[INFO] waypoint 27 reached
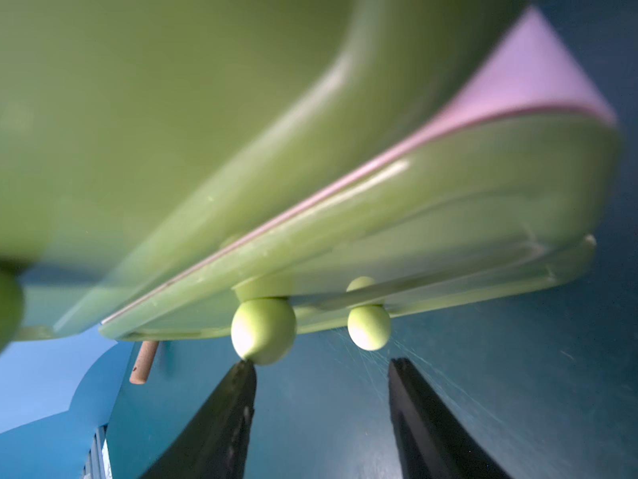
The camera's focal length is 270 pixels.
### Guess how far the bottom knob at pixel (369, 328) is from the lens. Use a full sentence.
The photo places the bottom knob at pixel (369, 328) at a depth of 12.9 centimeters.

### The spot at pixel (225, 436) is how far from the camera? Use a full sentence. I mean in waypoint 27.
Along the camera's viewing axis, the spot at pixel (225, 436) is 6.9 centimeters out.

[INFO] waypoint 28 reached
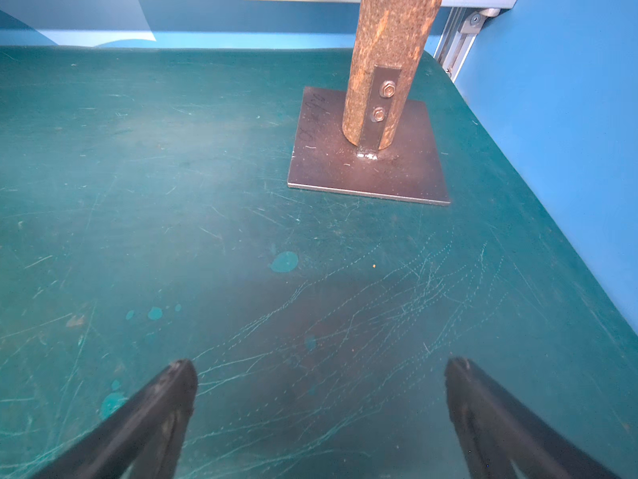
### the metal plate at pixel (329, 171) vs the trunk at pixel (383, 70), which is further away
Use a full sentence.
From the camera's viewpoint, the farther of the metal plate at pixel (329, 171) and the trunk at pixel (383, 70) is the metal plate.

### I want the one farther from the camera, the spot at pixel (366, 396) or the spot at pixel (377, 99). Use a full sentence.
Of the spot at pixel (366, 396) and the spot at pixel (377, 99), the camera is farther from the spot at pixel (377, 99).

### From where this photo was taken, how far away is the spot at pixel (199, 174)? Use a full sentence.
Along the camera's viewing axis, the spot at pixel (199, 174) is 23.3 centimeters out.

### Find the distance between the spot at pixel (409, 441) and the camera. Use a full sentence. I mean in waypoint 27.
Seen from the camera, the spot at pixel (409, 441) lies at a depth of 8.4 centimeters.

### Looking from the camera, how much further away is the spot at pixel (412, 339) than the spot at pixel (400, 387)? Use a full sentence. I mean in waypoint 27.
The spot at pixel (412, 339) is more remote from the camera than the spot at pixel (400, 387) by 9.0 centimeters.

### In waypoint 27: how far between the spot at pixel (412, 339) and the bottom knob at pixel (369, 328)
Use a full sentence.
The estimated distance from the bottom knob at pixel (369, 328) to the spot at pixel (412, 339) is 6.5 centimeters.

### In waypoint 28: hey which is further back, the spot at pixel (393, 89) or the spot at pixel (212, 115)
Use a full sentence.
Of the spot at pixel (393, 89) and the spot at pixel (212, 115), the one sitting further away is the spot at pixel (212, 115).

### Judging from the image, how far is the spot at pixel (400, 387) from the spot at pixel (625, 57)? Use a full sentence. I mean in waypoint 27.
The distance separating the spot at pixel (400, 387) and the spot at pixel (625, 57) is roughly 19.2 centimeters.

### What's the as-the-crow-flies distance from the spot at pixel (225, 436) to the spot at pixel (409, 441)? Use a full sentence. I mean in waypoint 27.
A string stretched from the spot at pixel (225, 436) to the spot at pixel (409, 441) would measure 5.4 centimeters.

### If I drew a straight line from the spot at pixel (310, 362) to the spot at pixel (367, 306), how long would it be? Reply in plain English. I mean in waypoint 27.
Straight-line distance, the spot at pixel (310, 362) to the spot at pixel (367, 306): 12.3 centimeters.

